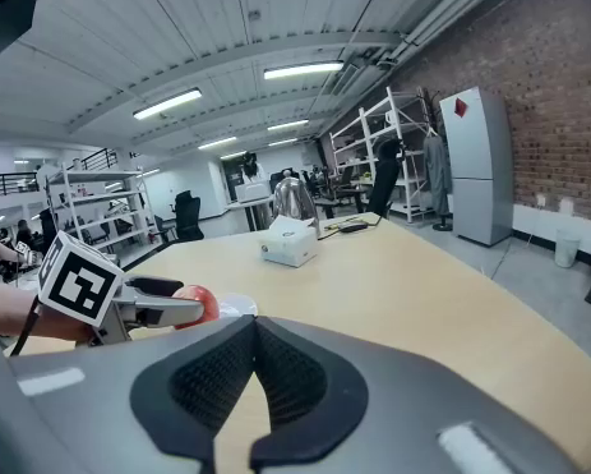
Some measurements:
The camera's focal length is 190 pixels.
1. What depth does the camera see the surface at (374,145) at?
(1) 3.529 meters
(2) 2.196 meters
1
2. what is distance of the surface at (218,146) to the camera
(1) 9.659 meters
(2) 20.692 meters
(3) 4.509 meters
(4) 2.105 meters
3
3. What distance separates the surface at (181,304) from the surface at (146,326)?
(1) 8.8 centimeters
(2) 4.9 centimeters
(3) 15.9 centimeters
2
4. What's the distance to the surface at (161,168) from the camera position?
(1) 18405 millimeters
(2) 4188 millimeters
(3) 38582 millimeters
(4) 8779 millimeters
2
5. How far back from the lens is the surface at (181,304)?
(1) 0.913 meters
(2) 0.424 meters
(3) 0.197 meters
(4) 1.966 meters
3
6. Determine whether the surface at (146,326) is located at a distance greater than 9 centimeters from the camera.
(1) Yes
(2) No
1
